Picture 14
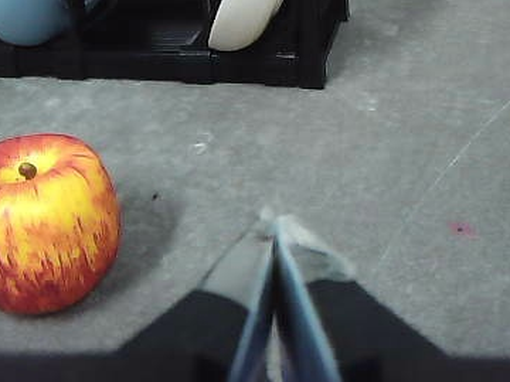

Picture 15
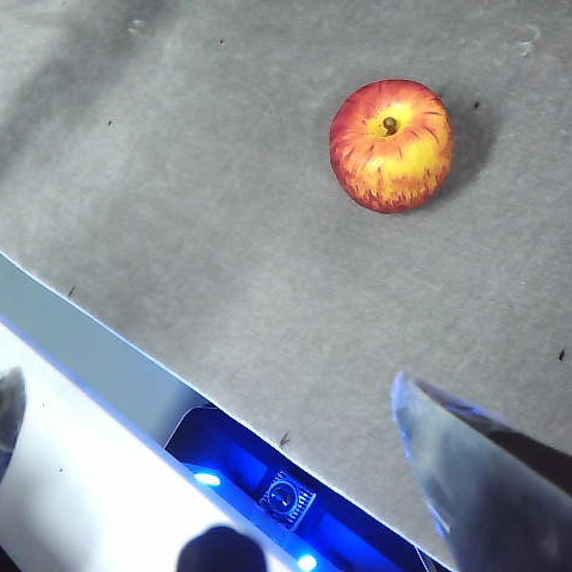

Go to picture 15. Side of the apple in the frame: right.
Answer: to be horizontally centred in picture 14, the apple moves right.
